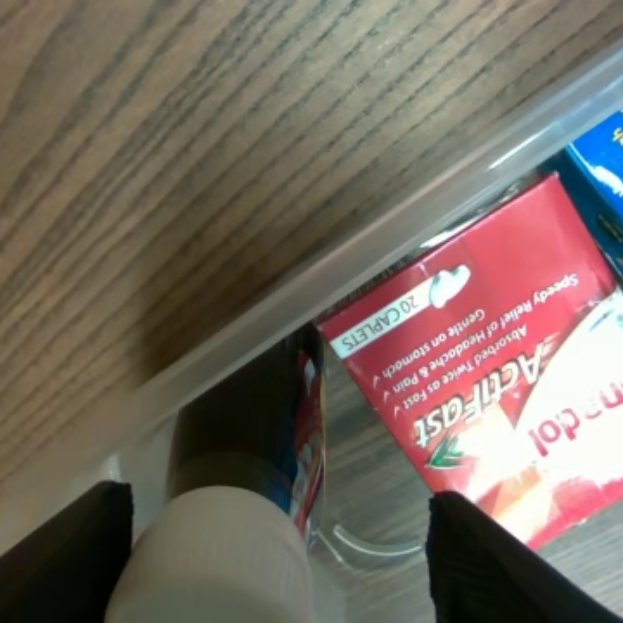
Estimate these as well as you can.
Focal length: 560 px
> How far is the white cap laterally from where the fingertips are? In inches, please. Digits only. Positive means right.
-0.3
